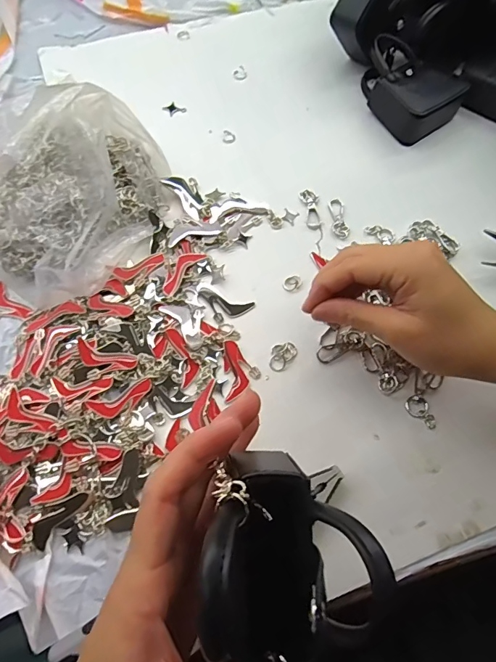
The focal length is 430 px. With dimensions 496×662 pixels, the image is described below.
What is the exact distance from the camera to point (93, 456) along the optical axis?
0.952 feet

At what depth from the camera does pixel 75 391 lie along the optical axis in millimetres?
308

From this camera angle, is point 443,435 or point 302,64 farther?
point 302,64

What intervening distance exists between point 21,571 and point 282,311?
0.25 metres

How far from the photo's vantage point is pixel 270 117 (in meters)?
0.43

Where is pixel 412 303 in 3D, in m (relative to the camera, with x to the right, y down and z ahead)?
(0.097, -0.017, 0.252)

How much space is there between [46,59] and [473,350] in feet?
1.61

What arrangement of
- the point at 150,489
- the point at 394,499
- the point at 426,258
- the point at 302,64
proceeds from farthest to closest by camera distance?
the point at 302,64
the point at 394,499
the point at 426,258
the point at 150,489

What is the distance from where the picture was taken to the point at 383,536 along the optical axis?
28.3 centimetres

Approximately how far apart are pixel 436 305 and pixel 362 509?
0.15 metres

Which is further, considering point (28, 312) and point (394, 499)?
point (28, 312)

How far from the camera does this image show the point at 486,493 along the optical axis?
0.29 meters

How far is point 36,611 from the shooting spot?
0.25 metres

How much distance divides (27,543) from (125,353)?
0.14 metres

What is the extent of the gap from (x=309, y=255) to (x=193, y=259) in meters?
0.10

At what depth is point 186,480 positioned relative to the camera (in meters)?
0.17

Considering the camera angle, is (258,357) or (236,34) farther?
(236,34)

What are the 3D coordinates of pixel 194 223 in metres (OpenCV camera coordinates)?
(-0.046, -0.092, 0.364)

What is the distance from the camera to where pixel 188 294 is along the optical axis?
34.5cm

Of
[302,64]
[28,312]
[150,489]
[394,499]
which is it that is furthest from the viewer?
[302,64]

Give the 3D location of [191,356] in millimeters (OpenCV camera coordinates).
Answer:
(-43, 19, 322)

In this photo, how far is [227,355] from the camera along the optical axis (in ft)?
1.07

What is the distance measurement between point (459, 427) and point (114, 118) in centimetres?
34.8
